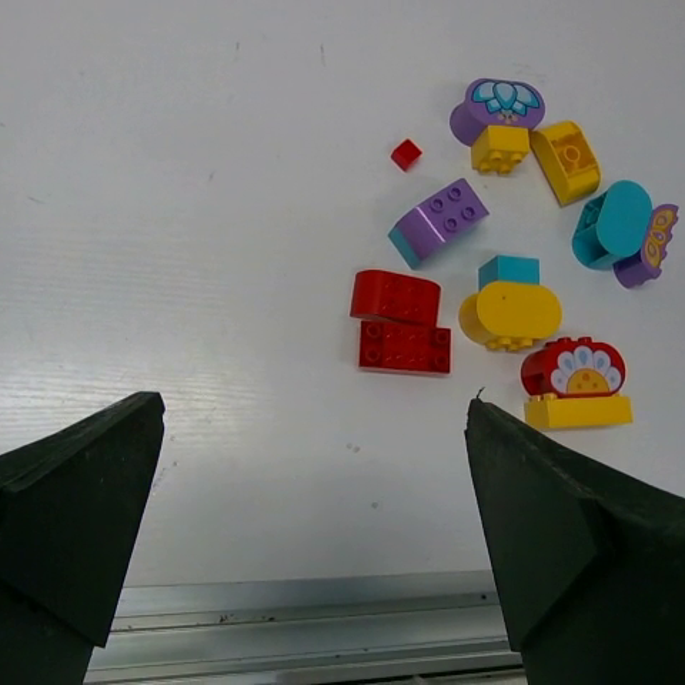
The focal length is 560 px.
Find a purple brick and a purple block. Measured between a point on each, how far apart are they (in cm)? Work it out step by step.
Purple brick: at (445, 214), depth ≈ 37.5 cm
Purple block: at (494, 103), depth ≈ 40.6 cm
Gap in the image plane ≈ 9.9 cm
Depth gap = 40.6 - 37.5 = 3.1 cm
Straight-line distance = √(gap in the image plane² + depth gap²) = √(9.9² + 3.1²) = 10.4 cm
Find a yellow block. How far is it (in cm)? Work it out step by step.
Pixel: (564, 153)
Edge pixels: (550, 125), (584, 194)
Apparent size = √((584 - 550)² + (194 - 125)²) = 77 px
True size ≈ 5.9 cm
Distance from the camera = focal length · true size / apparent size = 560 · 5.9 / 77 = 42.9 cm
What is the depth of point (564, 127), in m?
0.427
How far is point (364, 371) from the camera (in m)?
0.386
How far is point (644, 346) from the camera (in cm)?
43.0
